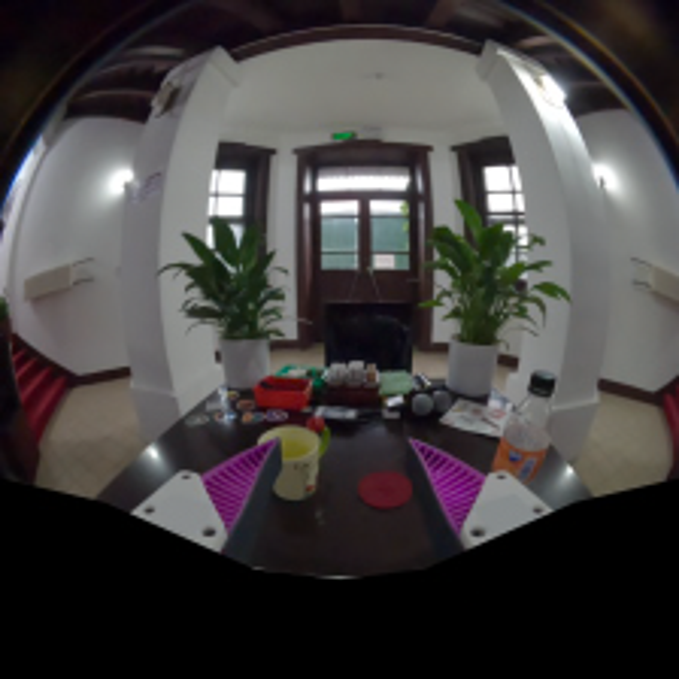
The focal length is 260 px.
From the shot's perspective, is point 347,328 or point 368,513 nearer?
point 368,513

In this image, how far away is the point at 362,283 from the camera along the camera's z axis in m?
3.75

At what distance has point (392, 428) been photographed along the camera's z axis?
0.56 metres

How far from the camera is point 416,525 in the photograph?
29.4 cm

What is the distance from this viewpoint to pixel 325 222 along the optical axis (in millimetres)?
3601

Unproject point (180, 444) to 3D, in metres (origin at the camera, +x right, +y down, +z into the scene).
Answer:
(-0.352, 0.232, 0.465)

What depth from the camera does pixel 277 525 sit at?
29.8 cm

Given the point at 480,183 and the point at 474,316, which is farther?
the point at 480,183

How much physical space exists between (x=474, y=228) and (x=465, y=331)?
320mm

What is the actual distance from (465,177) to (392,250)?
5.004ft

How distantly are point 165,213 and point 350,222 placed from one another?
2.91 m

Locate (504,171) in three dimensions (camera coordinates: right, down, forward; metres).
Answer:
(2.118, -2.160, 2.382)

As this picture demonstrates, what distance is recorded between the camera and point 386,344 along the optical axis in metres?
1.17

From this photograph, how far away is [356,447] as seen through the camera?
50.3 cm

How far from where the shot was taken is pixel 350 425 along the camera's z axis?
584 mm

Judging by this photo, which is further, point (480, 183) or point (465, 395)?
point (480, 183)

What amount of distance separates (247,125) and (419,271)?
3.21 meters
